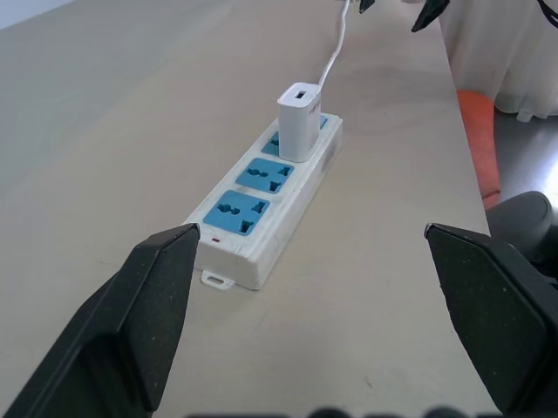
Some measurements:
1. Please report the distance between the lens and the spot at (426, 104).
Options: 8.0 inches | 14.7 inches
14.7 inches
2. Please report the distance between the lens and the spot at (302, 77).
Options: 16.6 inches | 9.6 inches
16.6 inches
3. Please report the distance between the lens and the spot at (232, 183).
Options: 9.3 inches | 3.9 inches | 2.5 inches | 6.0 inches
9.3 inches
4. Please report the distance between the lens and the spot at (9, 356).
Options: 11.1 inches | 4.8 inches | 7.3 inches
7.3 inches
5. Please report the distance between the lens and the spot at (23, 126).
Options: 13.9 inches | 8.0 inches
13.9 inches
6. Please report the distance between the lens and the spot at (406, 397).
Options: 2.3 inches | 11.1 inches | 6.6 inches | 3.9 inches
6.6 inches
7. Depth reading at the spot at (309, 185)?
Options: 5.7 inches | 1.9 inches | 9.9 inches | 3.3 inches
9.9 inches
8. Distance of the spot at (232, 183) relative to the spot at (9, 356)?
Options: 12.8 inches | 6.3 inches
6.3 inches
